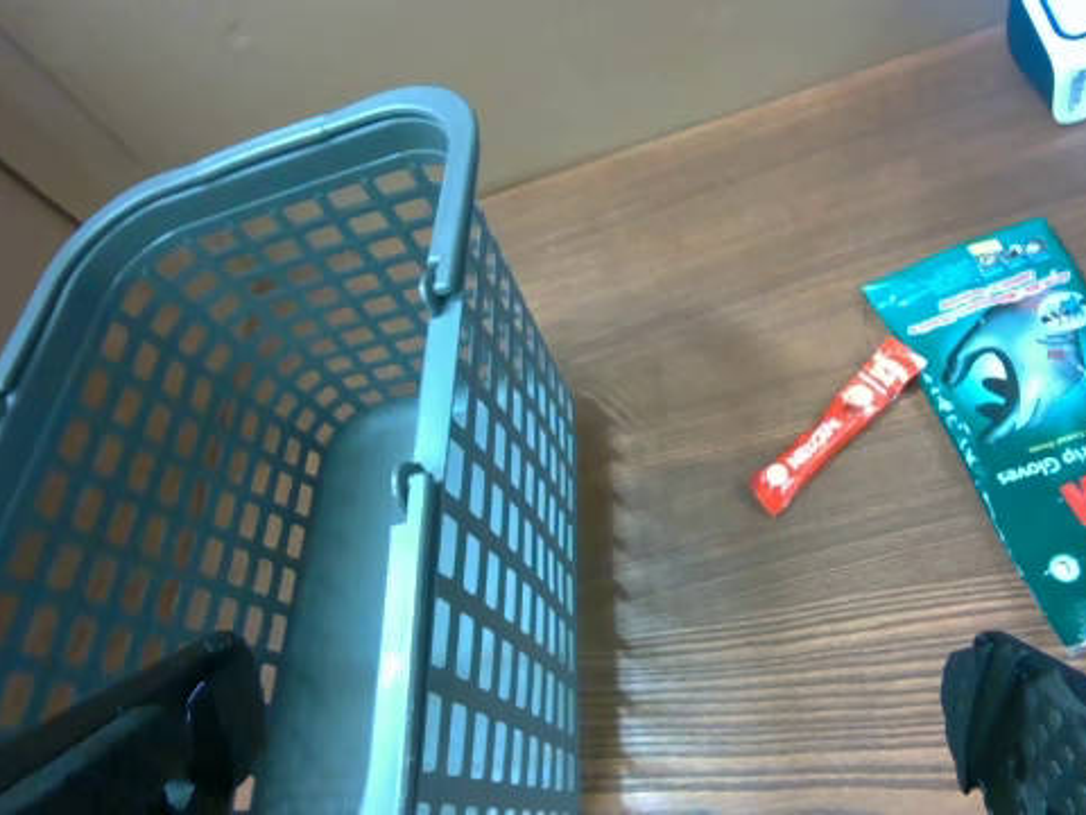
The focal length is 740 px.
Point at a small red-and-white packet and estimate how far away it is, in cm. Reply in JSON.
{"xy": [863, 399], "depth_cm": 52.2}
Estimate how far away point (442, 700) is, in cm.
28.2
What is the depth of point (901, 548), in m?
0.47
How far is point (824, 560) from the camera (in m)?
0.49
